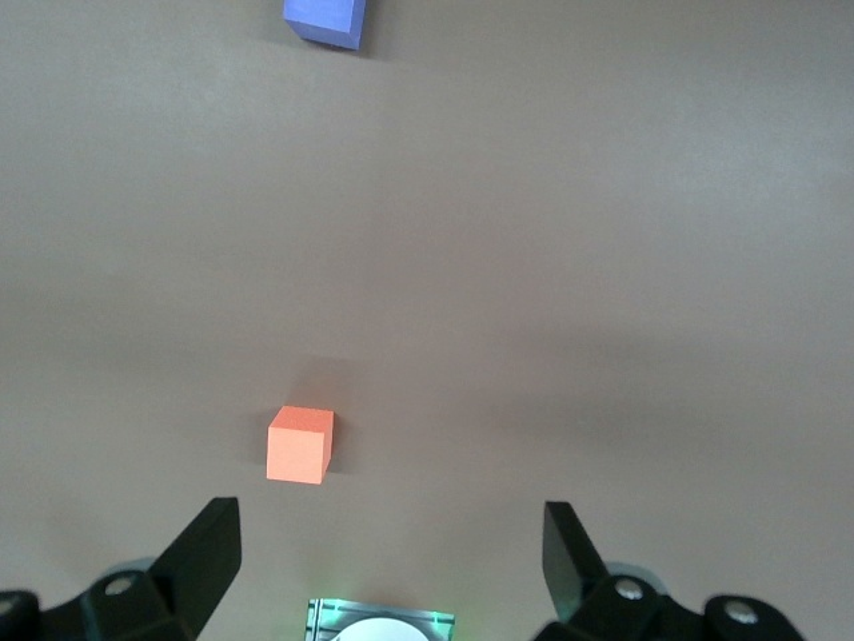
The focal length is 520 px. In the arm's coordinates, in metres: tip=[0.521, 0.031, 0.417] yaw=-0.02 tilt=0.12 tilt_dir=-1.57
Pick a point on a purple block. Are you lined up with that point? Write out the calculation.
Purple block: at (324, 20)
Going straight down, the gripper lands at: (415, 286)
Gap right in the picture ≈ -0.074 m
Gap up in the picture ≈ 0.250 m
Picture right, in the arm's axes = (cos(yaw), sin(yaw)) = (cos(-0.02), sin(-0.02)) = (1.000, -0.020)
Picture up, in the arm's axes = (-sin(yaw), cos(yaw)) = (0.020, 1.000)
Move = gap right × picture right + gap up × picture up = -0.074 × (1.000, -0.020) + 0.250 × (0.020, 1.000) = (-0.069, 0.251) m
New position = tip + move = (0.521, 0.031) + (-0.069, 0.251) = (0.452, 0.282) m
Length of the move = √((-0.069)² + 0.251²) = 0.260 m
Lined up (within 0.02 m)? 0.260 ≥ 0.02, so no
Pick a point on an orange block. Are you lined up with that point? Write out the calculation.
Orange block: at (298, 445)
Going straight down, the gripper lands at: (415, 286)
Gap right in the picture ≈ -0.130 m
Gap up in the picture ≈ -0.163 m
Picture right, in the arm's axes = (cos(yaw), sin(yaw)) = (cos(-0.02), sin(-0.02)) = (1.000, -0.020)
Picture up, in the arm's axes = (-sin(yaw), cos(yaw)) = (0.020, 1.000)
Move = gap right × picture right + gap up × picture up = -0.130 × (1.000, -0.020) + (-0.163) × (0.020, 1.000) = (-0.133, -0.160) m
New position = tip + move = (0.521, 0.031) + (-0.133, -0.160) = (0.388, -0.129) m
Length of the move = √((-0.133)² + (-0.160)²) = 0.208 m
Lined up (within 0.02 m)? 0.208 ≥ 0.02, so no
